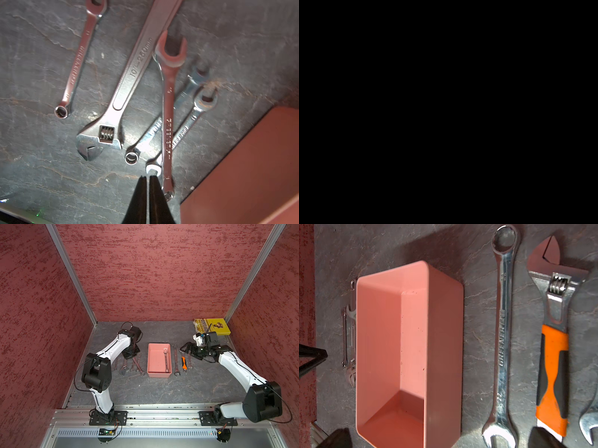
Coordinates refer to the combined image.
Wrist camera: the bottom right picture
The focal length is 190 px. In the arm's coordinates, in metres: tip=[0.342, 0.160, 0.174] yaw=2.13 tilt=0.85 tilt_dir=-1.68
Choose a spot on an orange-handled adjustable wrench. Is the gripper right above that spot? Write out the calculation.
Orange-handled adjustable wrench: at (551, 352)
Going straight down, the gripper lands at: (535, 381)
Error right in the image: about 0.019 m
Error up in the image: about 0.033 m
Image right, in the arm's axes = (cos(yaw), sin(yaw)) = (cos(2.13), sin(2.13)) = (-0.531, 0.848)
Image up, in the arm's axes = (-sin(yaw), cos(yaw)) = (-0.848, -0.531)
Move = error right * image right + error up * image up = 0.019 * (-0.531, 0.848) + 0.033 * (-0.848, -0.531) = (-0.038, -0.001) m
New position = tip + move = (0.342, 0.160) + (-0.038, -0.001) = (0.304, 0.159) m
Distance to move = sqrt((-0.038)^2 + (-0.001)^2) = 0.038 m
Lined up (within 0.02 m)? 0.038 >= 0.02, so no
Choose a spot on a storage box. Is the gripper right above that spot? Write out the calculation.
Storage box: at (382, 341)
Going straight down, the gripper lands at: (535, 381)
Error right in the image: about -0.229 m
Error up in the image: about 0.039 m
Image right, in the arm's axes = (cos(yaw), sin(yaw)) = (cos(2.13), sin(2.13)) = (-0.531, 0.848)
Image up, in the arm's axes = (-sin(yaw), cos(yaw)) = (-0.848, -0.531)
Move = error right * image right + error up * image up = -0.229 * (-0.531, 0.848) + 0.039 * (-0.848, -0.531) = (0.089, -0.215) m
New position = tip + move = (0.342, 0.160) + (0.089, -0.215) = (0.431, -0.055) m
Distance to move = sqrt(0.089^2 + (-0.215)^2) = 0.233 m
Lined up (within 0.02 m)? 0.233 >= 0.02, so no
